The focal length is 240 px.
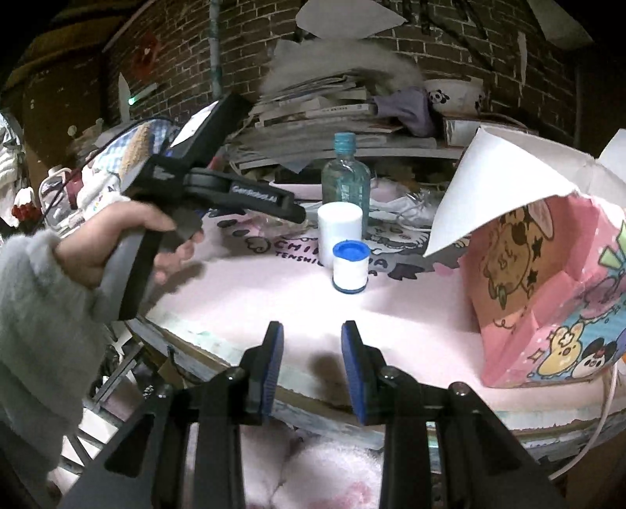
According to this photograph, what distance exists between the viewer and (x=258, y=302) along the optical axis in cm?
19.3

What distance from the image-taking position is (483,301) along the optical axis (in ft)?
0.480

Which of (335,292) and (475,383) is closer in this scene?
(475,383)

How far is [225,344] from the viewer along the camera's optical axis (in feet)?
0.528

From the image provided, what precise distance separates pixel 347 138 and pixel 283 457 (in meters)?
0.393

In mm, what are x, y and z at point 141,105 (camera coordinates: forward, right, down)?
(805, -911, -842)

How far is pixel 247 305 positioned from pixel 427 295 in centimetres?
15.1

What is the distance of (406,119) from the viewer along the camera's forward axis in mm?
335

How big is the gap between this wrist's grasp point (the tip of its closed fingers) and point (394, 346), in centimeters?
6.2

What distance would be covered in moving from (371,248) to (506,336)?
16.3 cm

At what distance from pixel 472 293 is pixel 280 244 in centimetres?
20.0

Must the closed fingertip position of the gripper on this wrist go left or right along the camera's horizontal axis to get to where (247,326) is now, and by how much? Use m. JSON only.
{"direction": "left", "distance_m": 0.051}

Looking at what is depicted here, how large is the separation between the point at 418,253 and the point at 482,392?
157 mm

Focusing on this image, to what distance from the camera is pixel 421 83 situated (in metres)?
0.349

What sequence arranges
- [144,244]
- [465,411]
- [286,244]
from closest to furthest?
[465,411] → [144,244] → [286,244]

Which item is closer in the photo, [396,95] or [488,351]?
[488,351]

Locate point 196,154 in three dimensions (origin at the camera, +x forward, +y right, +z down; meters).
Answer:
(0.149, -0.087, -0.082)

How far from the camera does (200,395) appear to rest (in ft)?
0.232

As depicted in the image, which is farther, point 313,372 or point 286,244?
point 286,244

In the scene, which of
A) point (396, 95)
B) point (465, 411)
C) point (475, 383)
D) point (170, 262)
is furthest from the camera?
point (396, 95)

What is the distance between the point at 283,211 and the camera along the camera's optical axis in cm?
19.3

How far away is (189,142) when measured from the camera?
14.6 cm

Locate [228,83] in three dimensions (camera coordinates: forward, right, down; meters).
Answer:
(0.642, -0.307, -0.656)

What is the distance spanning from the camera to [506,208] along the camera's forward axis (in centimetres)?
6.1

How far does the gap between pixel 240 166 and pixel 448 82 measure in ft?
1.328

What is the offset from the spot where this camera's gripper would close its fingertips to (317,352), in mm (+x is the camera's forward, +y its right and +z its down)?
(24, 2, 22)

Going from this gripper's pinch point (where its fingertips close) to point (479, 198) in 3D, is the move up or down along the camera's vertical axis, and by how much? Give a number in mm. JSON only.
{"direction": "up", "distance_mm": 66}
